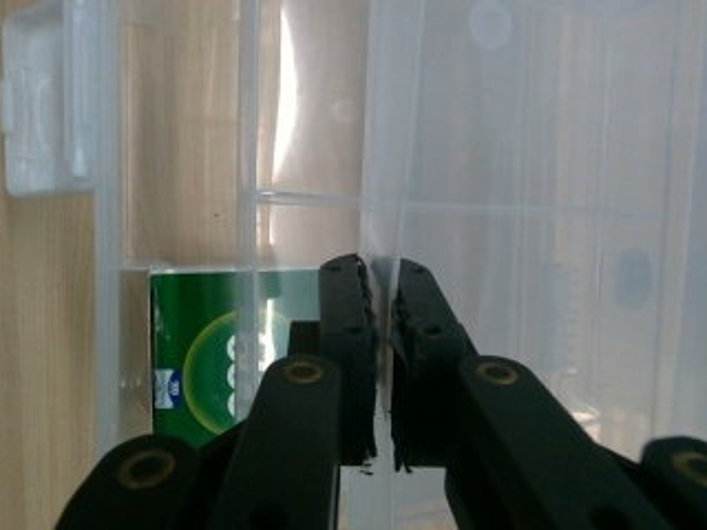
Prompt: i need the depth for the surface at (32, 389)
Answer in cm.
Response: Its depth is about 23 centimeters.

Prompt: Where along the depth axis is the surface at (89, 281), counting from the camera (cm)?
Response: Depth: 24 centimeters.

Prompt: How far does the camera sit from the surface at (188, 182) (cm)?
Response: It's about 26 centimeters away.

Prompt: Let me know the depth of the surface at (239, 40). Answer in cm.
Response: It's about 26 centimeters away.

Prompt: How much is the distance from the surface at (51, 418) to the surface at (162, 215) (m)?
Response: Just about 0.12 meters.

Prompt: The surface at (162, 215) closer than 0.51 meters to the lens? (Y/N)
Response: Y

